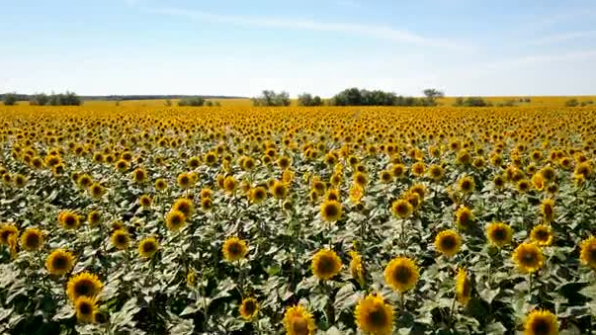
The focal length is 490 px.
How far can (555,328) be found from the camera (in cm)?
282

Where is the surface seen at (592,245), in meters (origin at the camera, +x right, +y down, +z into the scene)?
(2.17, 0.57, 3.59)

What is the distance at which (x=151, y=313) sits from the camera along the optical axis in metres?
4.71

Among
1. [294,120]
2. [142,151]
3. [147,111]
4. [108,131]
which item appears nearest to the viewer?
[142,151]

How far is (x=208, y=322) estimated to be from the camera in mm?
3996

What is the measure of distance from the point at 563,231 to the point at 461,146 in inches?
219

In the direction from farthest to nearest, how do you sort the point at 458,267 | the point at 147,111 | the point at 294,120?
1. the point at 147,111
2. the point at 294,120
3. the point at 458,267

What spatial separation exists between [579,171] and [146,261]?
569 cm

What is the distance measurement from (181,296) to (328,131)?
12.1 metres

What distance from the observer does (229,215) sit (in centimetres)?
655

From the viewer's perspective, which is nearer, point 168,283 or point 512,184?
point 168,283

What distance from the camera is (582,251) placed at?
366 centimetres

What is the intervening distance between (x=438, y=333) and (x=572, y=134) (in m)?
14.6

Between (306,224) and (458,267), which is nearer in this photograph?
(458,267)

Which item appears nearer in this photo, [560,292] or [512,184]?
[560,292]

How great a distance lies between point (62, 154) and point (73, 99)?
68.8 metres

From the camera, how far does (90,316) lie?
3.63 meters

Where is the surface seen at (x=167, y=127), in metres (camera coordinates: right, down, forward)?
(-5.00, -1.52, 18.68)

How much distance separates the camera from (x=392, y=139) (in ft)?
37.9

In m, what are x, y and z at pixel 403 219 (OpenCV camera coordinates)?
(1.11, 0.55, 5.10)

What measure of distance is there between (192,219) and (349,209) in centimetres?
207

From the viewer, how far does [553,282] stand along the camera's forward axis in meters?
4.00

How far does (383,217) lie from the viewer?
257 inches
